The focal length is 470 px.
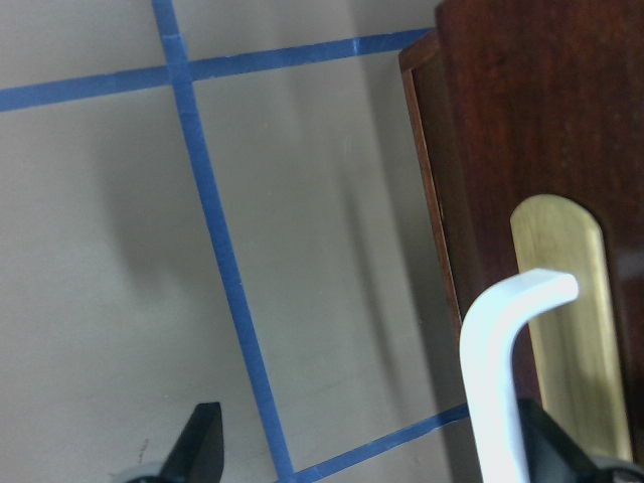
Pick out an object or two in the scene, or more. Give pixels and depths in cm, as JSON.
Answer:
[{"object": "white bar handle", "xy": [492, 372], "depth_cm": 13.3}]

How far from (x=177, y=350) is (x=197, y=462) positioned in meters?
0.140

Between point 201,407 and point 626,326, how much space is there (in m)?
0.125

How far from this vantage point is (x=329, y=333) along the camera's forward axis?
0.276m

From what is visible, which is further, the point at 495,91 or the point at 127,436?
the point at 127,436

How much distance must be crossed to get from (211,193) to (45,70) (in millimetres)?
96

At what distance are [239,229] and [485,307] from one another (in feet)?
0.503

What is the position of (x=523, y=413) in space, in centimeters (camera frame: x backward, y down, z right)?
(-13.4, 4.9, 5.7)

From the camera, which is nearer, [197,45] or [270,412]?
[197,45]

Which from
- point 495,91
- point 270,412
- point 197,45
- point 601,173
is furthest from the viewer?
point 270,412

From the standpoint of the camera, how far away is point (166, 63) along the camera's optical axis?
0.781ft

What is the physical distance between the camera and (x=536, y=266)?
0.499 feet

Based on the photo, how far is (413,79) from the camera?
0.267 m

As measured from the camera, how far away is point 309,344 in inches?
10.75

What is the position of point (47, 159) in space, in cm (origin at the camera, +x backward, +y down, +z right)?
(-22.5, -4.1, -13.4)

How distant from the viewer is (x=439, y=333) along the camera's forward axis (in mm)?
299

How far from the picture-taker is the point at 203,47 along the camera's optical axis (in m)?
0.243

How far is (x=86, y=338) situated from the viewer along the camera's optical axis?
23.7 centimetres
